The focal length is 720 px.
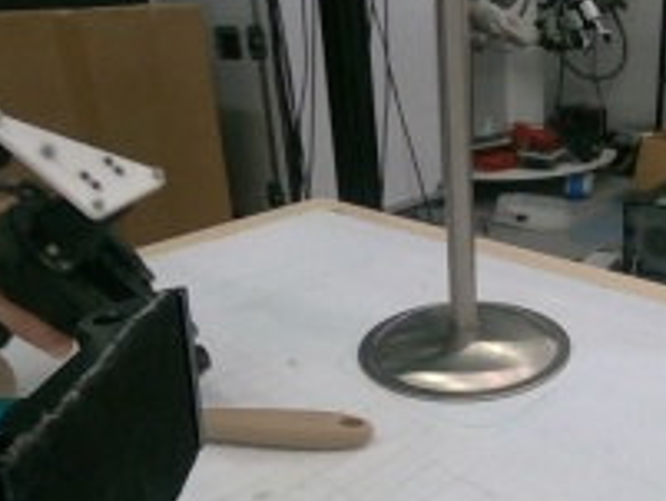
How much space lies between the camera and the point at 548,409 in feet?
1.357

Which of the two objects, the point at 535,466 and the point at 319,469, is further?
the point at 319,469

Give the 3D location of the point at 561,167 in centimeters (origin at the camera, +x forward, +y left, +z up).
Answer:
(307.8, -100.4, 36.2)

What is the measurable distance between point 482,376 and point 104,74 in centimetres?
176.5

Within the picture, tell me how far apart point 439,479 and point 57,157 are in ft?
0.831

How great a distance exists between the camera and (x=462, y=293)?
48.1 centimetres

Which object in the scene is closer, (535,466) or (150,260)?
(535,466)

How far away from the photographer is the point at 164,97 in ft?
6.822

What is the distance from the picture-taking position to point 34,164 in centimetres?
37.4

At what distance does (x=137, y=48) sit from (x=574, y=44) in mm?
1994

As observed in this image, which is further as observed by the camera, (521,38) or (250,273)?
(521,38)

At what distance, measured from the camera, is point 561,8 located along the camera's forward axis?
3144 mm

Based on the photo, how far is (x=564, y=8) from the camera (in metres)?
3.134

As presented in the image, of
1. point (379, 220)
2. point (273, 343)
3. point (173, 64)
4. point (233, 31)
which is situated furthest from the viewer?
point (233, 31)

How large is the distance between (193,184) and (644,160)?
172.8cm

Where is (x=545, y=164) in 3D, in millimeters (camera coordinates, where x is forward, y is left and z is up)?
(3121, -942, 380)

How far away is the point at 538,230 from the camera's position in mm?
2744

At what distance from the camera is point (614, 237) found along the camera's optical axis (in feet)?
8.456

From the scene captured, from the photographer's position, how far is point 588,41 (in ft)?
10.358

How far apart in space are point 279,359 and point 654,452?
26.0 centimetres

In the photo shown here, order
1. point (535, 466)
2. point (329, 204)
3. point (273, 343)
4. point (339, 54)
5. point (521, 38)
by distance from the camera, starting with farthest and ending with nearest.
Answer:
point (521, 38) > point (339, 54) > point (329, 204) > point (273, 343) > point (535, 466)

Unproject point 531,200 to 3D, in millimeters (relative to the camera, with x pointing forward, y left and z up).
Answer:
(3073, -871, 216)

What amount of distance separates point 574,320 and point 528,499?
0.211 metres
